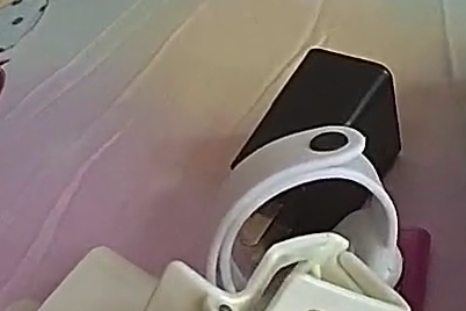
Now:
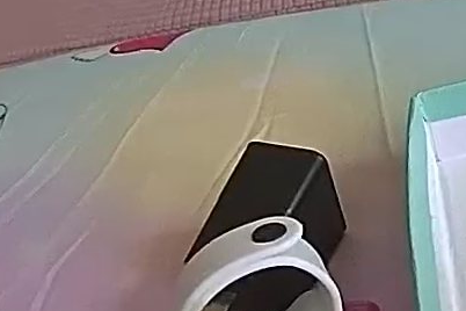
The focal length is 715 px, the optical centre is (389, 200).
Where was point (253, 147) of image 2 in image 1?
[314, 54]
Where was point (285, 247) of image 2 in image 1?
[344, 159]
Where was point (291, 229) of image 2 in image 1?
[353, 140]
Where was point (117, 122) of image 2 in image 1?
[164, 22]
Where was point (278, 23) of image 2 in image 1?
out of view
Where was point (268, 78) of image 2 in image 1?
out of view
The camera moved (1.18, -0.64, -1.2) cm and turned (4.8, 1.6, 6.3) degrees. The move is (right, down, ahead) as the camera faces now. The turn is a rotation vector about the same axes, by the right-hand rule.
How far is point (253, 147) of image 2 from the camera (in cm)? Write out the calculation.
Same point in image 1: (314, 54)
Lens distortion: small
Corrected for the turn = (314, 54) rotated by (-4.8, -1.6, -6.3) degrees = (283, 125)
Parallax in x = 283 - 253 = 30 px
Pixels from centre = 283 - 389 = -106 px
Depth = (focal length × move right - pixels from centre × move ahead) / parallax = (715 × 1.18 - (-106) × (-1.2)) / 30 = (843.7 - 127.2) / 30 = 716.5 / 30 = 23.9 cm
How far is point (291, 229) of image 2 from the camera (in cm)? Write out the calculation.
Same point in image 1: (353, 140)
Lens distortion: small
Corrected for the turn = (353, 140) rotated by (-4.8, -1.6, -6.3) degrees = (330, 205)
Parallax in x = 330 - 291 = 39 px
Pixels from centre = 330 - 389 = -59 px
Depth = (focal length × move right - pixels from centre × move ahead) / parallax = (715 × 1.18 - (-59) × (-1.2)) / 39 = (843.7 - 70.8) / 39 = 772.9 / 39 = 19.8 cm
